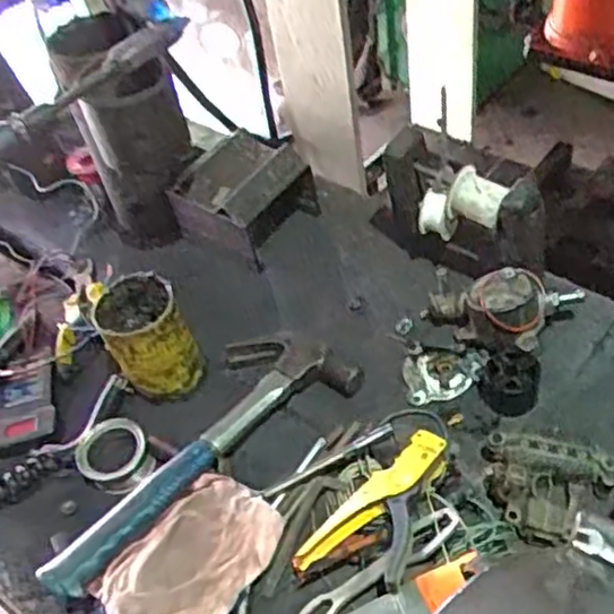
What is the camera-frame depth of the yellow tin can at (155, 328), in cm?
74.0
